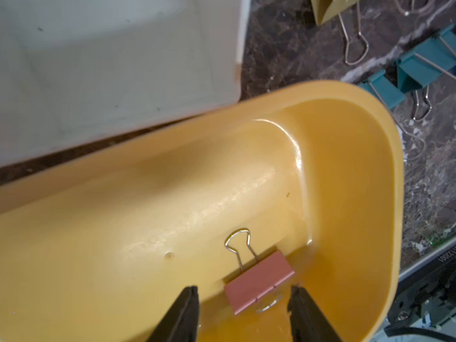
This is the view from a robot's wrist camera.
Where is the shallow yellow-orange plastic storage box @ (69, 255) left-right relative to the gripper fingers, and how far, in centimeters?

left: 9.6

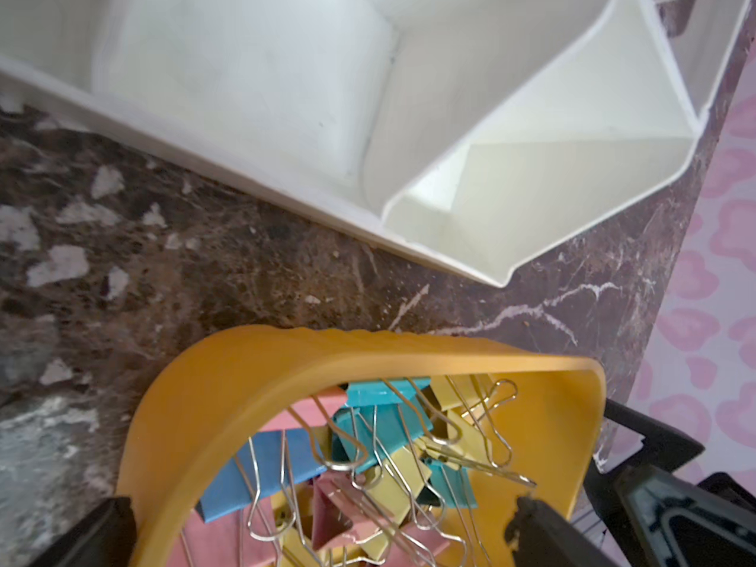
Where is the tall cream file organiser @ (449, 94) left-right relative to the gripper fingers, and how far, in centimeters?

right: 3.5

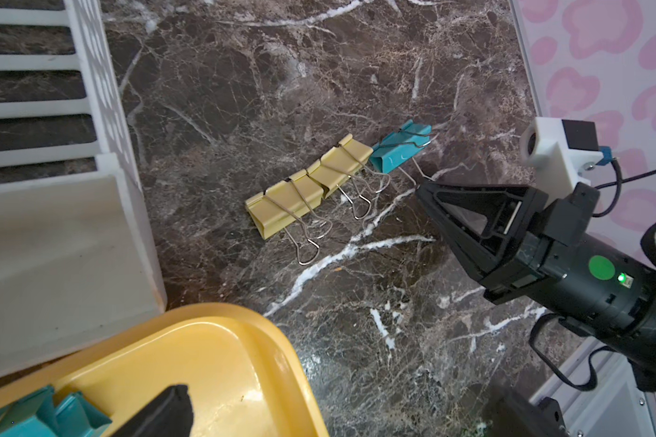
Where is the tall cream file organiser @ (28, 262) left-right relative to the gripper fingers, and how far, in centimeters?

left: 16.4

